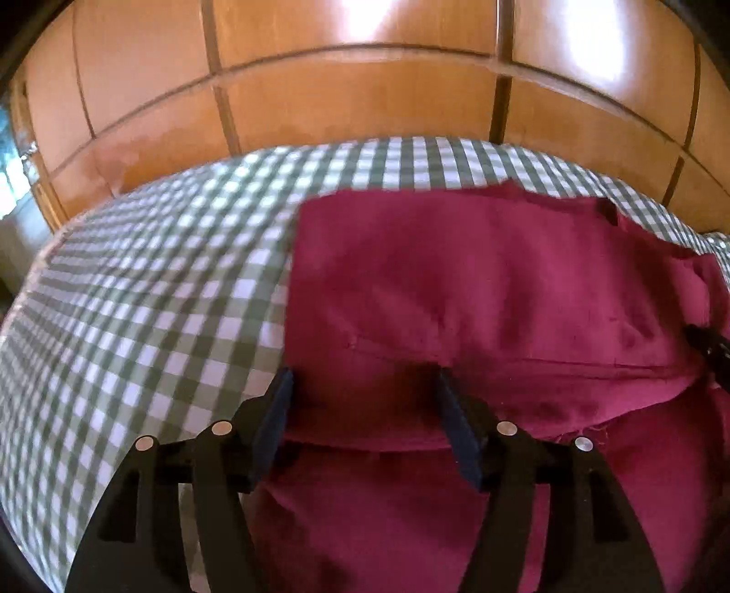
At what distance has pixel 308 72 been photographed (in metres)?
0.261

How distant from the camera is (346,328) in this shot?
124 millimetres

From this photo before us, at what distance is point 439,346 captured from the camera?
0.383ft

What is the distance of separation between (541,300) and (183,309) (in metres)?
0.216

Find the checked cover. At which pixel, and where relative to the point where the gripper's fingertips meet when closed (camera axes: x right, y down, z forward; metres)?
(137, 297), offset (-0.184, -0.040, 0.043)

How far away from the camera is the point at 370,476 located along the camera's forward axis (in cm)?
9.2

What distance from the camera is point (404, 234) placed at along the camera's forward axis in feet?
0.512

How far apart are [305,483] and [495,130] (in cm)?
40.2

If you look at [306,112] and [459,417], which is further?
[306,112]

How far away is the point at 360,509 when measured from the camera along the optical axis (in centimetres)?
8.3

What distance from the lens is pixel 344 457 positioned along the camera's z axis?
0.322 feet

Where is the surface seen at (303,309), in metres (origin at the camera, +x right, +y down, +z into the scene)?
(-0.030, 0.003, 0.134)

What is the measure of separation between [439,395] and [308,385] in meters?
0.053

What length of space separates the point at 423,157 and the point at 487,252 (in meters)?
0.178

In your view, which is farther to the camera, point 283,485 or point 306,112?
point 306,112

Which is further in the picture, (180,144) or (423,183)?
(180,144)

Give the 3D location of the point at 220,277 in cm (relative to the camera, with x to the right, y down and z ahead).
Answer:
(-10.2, -1.8, 17.9)

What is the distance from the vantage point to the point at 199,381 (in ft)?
0.425
